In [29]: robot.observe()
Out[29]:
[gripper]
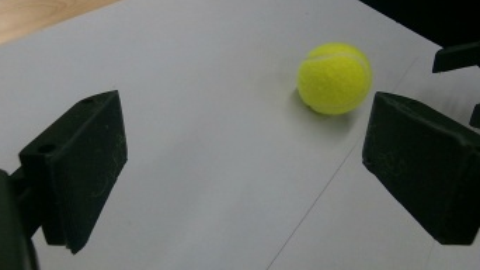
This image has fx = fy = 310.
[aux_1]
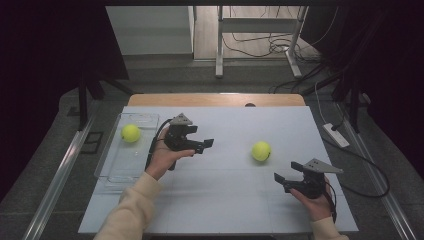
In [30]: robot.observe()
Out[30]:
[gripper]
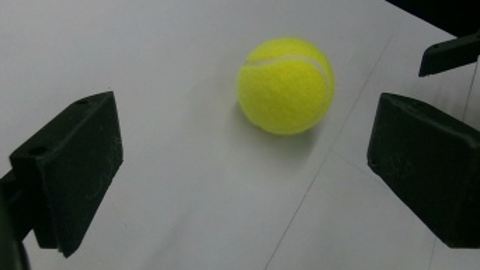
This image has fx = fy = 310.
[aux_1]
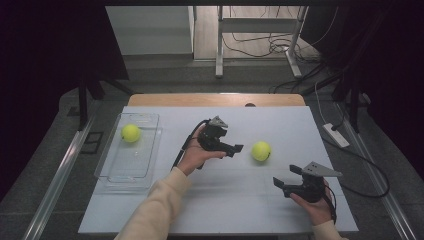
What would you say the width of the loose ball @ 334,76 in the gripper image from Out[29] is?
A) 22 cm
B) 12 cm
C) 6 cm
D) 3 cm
C
